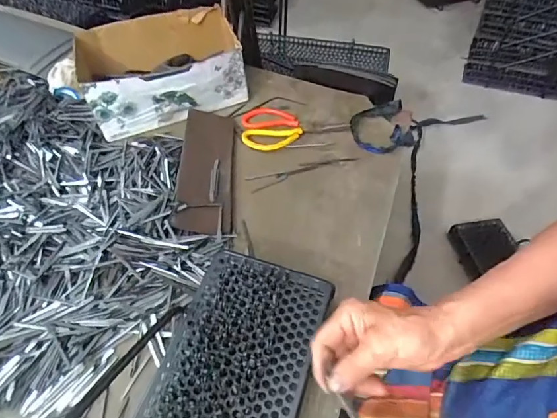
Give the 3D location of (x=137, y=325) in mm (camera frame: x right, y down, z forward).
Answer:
(-177, 146, 504)

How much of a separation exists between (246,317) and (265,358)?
48mm

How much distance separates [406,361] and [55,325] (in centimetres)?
41.7

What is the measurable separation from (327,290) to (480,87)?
4.590 feet

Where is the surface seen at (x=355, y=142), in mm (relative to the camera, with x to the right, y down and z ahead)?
(132, -114, 706)

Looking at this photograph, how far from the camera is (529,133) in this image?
1.444 meters

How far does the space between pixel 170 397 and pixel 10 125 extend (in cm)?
62.1

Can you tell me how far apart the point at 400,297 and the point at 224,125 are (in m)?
0.418

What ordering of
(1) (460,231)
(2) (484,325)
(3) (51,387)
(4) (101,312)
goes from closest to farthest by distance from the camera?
(2) (484,325), (3) (51,387), (4) (101,312), (1) (460,231)

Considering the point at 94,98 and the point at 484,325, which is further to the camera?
the point at 94,98

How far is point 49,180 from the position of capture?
662 mm

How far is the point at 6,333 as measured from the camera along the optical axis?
488 millimetres

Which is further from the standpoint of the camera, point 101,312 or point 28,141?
point 28,141

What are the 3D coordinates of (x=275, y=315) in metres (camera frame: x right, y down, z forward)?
(-0.004, 0.116, 0.442)

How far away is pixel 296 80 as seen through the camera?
2.711ft

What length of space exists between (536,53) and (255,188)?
1.273 metres

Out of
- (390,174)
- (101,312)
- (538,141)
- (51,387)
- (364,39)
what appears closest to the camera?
(51,387)

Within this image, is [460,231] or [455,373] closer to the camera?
[455,373]

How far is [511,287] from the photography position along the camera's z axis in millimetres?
339

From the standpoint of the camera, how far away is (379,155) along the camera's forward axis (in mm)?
683

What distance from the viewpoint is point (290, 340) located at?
0.427 m

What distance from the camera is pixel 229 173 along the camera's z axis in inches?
25.96

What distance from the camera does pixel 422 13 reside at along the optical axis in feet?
6.269
